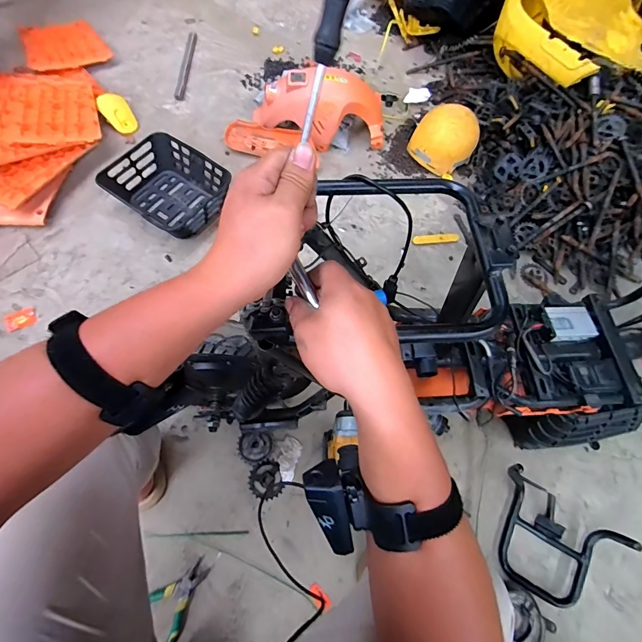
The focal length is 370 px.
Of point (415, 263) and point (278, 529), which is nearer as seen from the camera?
point (278, 529)

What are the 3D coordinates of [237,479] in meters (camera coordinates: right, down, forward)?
(-0.189, 0.360, 0.850)

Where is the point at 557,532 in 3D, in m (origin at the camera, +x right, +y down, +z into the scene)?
(0.530, 0.472, 0.824)

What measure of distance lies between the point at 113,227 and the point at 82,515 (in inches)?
35.38

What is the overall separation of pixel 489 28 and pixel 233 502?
1.761 metres

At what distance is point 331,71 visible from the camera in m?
1.121

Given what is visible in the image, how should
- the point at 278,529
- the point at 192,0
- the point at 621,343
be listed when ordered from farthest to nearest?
the point at 192,0 > the point at 278,529 > the point at 621,343

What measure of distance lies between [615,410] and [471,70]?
4.358 feet

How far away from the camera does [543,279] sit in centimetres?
106.3

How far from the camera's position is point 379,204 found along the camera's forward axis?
114.3 centimetres

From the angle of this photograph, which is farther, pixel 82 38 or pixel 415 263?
pixel 82 38

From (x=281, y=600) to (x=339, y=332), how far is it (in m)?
0.741

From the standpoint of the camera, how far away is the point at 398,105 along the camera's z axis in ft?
4.355

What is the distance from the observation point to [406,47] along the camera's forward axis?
1430mm

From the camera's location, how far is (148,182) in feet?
3.757

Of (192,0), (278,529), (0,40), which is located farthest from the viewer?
(192,0)

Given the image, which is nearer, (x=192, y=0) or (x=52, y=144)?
(x=52, y=144)

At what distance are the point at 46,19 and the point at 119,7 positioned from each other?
0.927 feet

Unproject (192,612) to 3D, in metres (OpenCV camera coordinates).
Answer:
(-0.257, 0.583, 0.759)

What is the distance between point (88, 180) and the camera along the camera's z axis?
1.154 metres

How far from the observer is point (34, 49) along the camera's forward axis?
1322 millimetres

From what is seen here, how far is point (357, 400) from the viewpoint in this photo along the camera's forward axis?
0.258 metres

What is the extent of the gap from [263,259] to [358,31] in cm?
169.3
